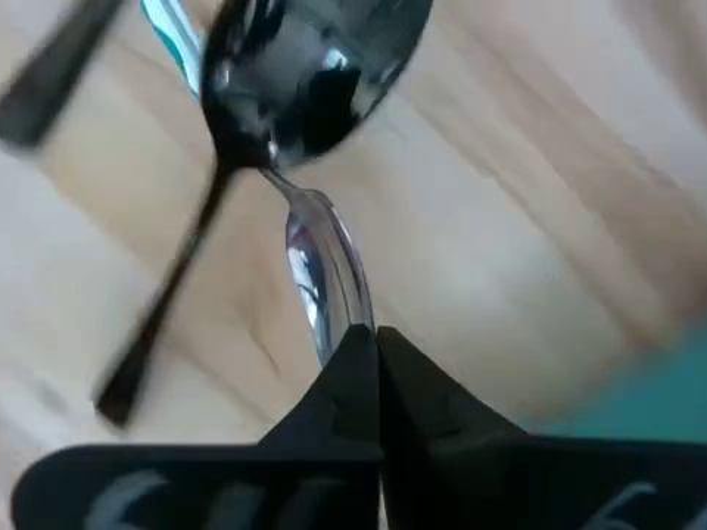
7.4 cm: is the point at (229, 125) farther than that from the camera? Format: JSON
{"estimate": true}

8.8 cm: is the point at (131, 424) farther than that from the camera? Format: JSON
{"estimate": true}

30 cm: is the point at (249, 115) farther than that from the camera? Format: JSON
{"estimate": false}

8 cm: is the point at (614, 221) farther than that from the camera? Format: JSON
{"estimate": true}

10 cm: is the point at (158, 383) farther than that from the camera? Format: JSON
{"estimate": true}

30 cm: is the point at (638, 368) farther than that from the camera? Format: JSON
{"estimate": false}

